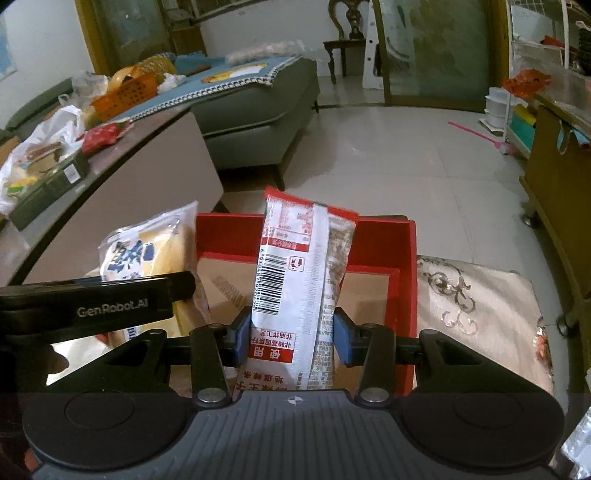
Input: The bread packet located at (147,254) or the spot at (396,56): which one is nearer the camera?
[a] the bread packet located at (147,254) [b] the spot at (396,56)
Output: a
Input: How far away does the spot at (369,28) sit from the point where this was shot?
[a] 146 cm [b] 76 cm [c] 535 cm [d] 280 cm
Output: a
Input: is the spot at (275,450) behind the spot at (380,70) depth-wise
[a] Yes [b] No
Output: b
